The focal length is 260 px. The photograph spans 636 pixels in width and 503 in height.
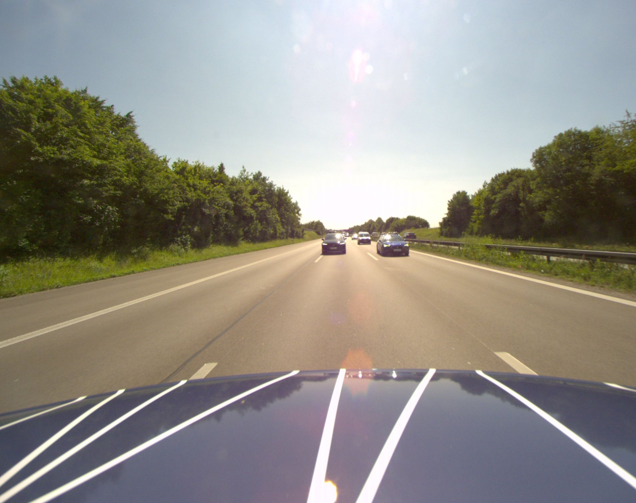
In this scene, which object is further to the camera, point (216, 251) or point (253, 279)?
point (216, 251)

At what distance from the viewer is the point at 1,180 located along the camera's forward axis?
12.3m

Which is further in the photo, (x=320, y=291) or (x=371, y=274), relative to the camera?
(x=371, y=274)

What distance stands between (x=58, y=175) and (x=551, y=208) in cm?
5200

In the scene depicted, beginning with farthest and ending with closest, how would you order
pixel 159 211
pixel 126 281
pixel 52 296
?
1. pixel 159 211
2. pixel 126 281
3. pixel 52 296

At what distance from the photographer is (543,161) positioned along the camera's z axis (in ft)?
114

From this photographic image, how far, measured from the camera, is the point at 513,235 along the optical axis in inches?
1656

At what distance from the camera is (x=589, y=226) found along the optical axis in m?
29.9

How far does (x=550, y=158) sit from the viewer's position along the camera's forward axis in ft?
106

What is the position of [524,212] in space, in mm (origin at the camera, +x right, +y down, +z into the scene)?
(32502, -6147, 38231)

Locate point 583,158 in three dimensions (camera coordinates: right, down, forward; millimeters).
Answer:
(33251, -11564, 29373)

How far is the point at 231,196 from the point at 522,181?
4584 centimetres

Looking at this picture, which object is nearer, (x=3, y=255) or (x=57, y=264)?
(x=3, y=255)

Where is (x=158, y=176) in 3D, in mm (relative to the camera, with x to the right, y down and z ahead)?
(-10992, -5280, 19481)

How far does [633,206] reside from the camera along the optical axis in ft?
78.4

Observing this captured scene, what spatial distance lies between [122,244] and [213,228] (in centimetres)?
1311

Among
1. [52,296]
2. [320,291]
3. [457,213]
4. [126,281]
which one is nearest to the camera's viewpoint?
[320,291]

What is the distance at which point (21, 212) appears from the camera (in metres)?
12.5

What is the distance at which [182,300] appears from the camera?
25.6 ft

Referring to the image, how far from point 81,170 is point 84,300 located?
905cm

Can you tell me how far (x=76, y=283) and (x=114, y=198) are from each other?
8.71 m

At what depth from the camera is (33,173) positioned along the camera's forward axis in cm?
1325

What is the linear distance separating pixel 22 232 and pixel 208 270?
724 cm
